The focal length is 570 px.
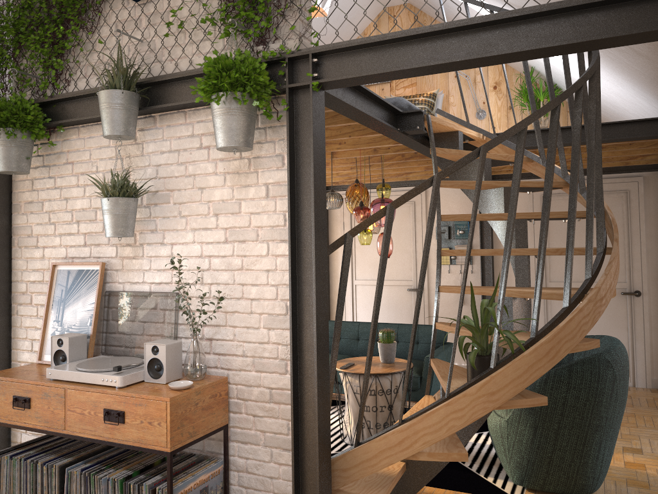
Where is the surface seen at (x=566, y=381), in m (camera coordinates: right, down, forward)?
(1.44, 0.96, 3.46)

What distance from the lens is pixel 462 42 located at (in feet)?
7.79

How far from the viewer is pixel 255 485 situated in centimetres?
279

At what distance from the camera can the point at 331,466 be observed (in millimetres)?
2658

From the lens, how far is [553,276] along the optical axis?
663cm

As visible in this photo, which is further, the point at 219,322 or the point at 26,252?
the point at 26,252

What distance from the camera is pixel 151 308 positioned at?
309cm

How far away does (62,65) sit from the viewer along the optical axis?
11.1 feet

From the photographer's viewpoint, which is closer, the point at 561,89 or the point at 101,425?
the point at 101,425

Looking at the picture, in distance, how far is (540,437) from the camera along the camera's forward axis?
11.6 ft

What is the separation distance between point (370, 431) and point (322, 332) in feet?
7.25

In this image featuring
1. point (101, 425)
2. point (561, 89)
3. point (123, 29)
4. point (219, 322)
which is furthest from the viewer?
point (561, 89)

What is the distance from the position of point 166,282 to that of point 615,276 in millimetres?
2389

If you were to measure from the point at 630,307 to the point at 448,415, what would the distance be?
4.63 metres

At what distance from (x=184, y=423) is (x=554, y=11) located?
231 cm

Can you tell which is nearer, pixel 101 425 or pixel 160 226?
pixel 101 425

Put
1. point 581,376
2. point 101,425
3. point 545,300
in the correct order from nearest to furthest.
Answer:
point 101,425 → point 581,376 → point 545,300

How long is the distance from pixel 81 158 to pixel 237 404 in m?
1.71

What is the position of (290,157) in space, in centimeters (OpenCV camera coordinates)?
(-18, -30, 266)

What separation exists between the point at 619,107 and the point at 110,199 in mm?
4522

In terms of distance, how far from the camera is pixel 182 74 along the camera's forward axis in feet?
9.64

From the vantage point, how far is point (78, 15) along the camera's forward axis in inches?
133

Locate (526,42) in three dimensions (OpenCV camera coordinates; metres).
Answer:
(0.79, -0.72, 2.27)
